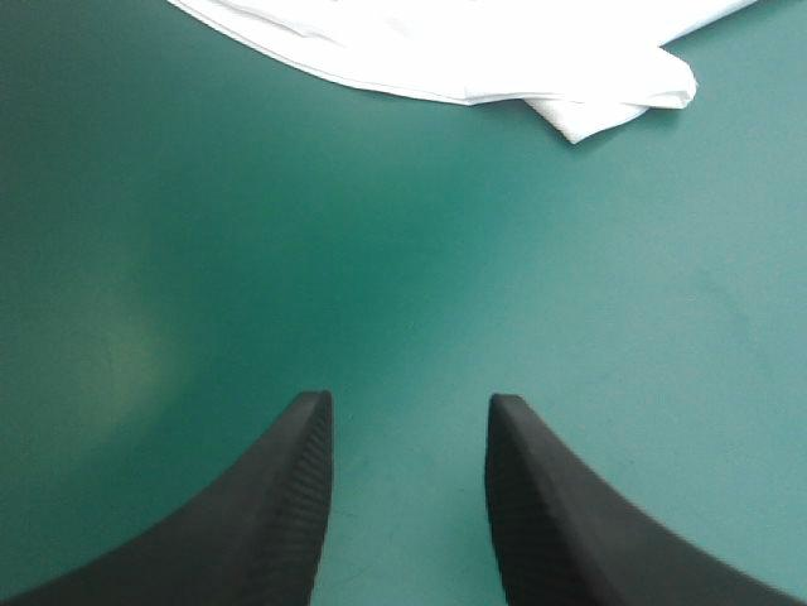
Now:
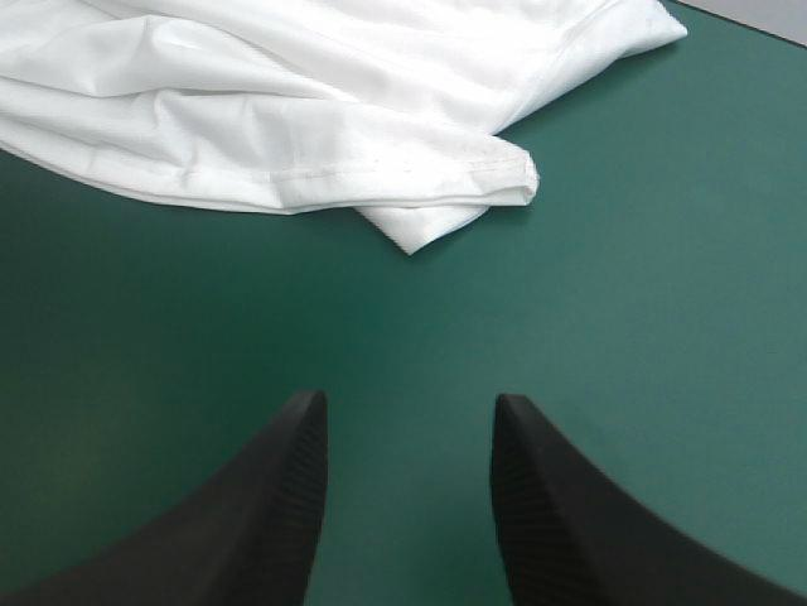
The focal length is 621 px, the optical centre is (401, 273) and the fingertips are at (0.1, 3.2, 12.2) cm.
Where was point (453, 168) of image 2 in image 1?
[620, 72]
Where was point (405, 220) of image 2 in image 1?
[571, 112]
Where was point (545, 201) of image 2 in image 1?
[700, 104]
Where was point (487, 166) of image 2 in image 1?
[651, 72]
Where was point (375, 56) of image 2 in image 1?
out of view
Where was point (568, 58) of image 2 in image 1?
out of view
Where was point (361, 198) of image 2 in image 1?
[533, 92]
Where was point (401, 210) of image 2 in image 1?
[568, 103]
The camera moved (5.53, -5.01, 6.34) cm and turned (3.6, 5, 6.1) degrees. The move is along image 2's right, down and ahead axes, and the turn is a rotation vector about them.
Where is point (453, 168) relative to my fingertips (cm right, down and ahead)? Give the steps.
Match in image 1: (620, 72)
Lens distortion: small
Corrected for the turn = (620, 72) rotated by (-3.6, -5, -6.1) degrees = (538, 100)
Disparity in x = 538 - 453 = 85 px
Pixels from centre = 538 - 401 = 137 px
Depth = (focal length × move right - pixels from centre × move ahead) / disparity = (621 × 5.53 - 137 × 6.34) / 85 = (3434.13 - 868.58) / 85 = 2565.55 / 85 = 30.2 cm
Right of the camera = (x - centre x) × depth / focal length = (453 - 401) × 30.2 / 621 = 2.5 cm
Down from the camera = (y - centre y) × depth / focal length = (168 - 273) × 30.2 / 621 = -5.1 cm
From the fingertips = (right, down, depth) - fingertips = (2.5, -5.1, 30.2) - (0.1, 3.2, 12.2) = (2.4, -8.3, 18.0) cm
Is that point where the fingertips would close? no
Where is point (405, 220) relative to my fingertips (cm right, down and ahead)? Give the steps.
Match in image 1: (571, 112)
Lens distortion: small
Corrected for the turn = (571, 112) rotated by (-3.6, -5, -6.1) degrees = (497, 142)
Disparity in x = 497 - 405 = 92 px
Pixels from centre = 497 - 401 = 96 px
Depth = (focal length × move right - pixels from centre × move ahead) / disparity = (621 × 5.53 - 96 × 6.34) / 92 = (3434.13 - 608.64) / 92 = 2825.49 / 92 = 30.7 cm
Right of the camera = (x - centre x) × depth / focal length = (405 - 401) × 30.7 / 621 = 0.2 cm
Down from the camera = (y - centre y) × depth / focal length = (220 - 273) × 30.7 / 621 = -2.6 cm
From the fingertips = (right, down, depth) - fingertips = (0.2, -2.6, 30.7) - (0.1, 3.2, 12.2) = (0.1, -5.8, 18.5) cm
Is that point where the fingertips would close? no
